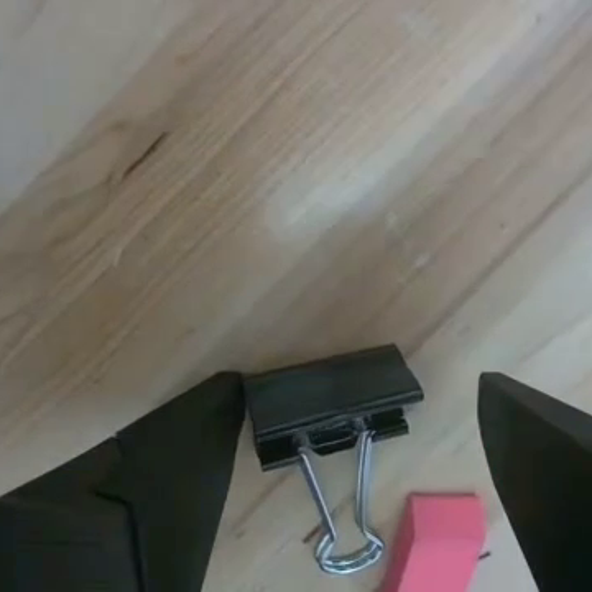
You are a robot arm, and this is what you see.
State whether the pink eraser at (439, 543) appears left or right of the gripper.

right

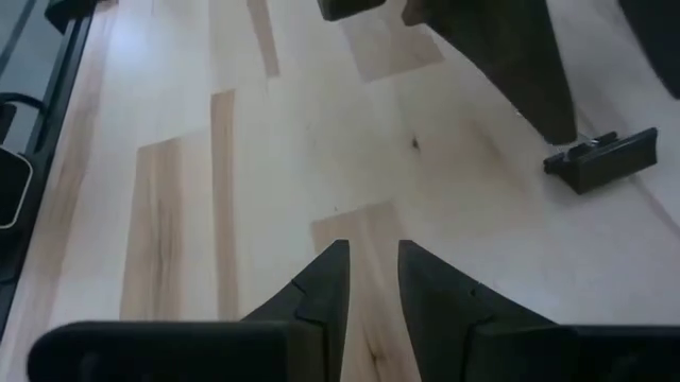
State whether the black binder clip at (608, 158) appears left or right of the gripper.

right

